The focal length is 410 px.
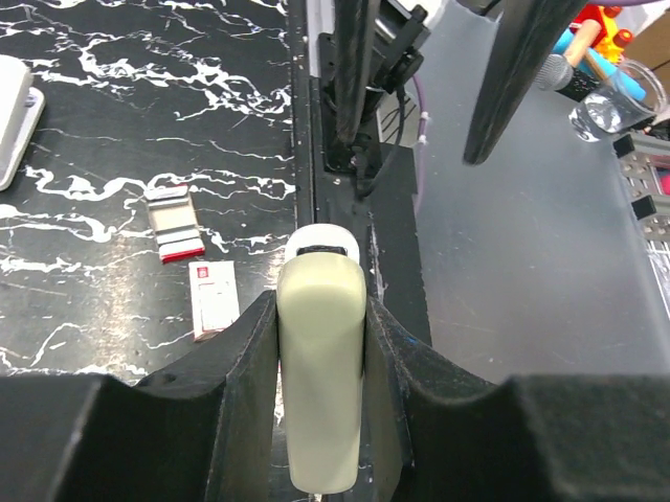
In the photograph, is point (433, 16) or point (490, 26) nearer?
point (433, 16)

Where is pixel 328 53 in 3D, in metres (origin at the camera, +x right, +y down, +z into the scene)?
(0.001, -0.249, 0.505)

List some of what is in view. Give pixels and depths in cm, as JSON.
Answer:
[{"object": "tabletop", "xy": [116, 105], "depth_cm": 40.2}, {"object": "cream stapler", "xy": [321, 429], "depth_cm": 14.4}]

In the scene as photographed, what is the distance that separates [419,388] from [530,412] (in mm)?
30

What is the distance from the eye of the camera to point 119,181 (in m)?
0.379

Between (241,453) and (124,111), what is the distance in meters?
0.413

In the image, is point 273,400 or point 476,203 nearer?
point 273,400

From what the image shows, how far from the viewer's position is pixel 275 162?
43.9 centimetres

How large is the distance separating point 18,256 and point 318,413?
0.320 m

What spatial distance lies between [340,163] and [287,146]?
0.203 ft

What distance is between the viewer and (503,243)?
1.659 ft

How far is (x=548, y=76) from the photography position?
606 millimetres

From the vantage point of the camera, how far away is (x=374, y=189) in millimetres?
452

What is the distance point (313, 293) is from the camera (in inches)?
4.78

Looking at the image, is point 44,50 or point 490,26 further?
point 490,26

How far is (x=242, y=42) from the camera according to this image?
47.7 centimetres

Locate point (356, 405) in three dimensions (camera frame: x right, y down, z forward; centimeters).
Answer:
(1.0, 5.2, 14.0)

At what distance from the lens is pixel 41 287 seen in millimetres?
330
